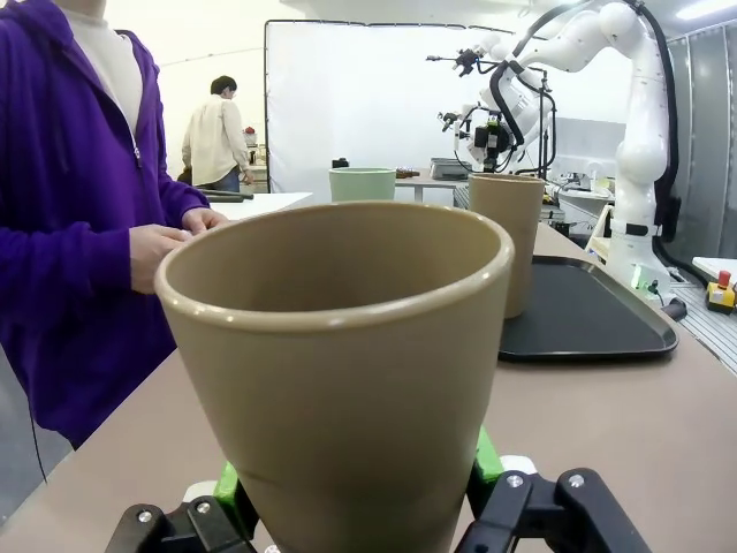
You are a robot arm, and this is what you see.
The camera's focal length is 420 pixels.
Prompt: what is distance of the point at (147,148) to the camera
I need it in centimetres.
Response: about 53.8 centimetres

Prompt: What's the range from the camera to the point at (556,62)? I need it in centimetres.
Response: about 85.4 centimetres

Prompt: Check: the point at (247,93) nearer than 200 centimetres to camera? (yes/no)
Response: no

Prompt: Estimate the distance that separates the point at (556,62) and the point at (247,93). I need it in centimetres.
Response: about 354.1 centimetres

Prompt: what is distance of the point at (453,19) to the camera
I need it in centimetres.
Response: about 351.4 centimetres

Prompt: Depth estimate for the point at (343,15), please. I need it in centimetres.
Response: about 357.1 centimetres

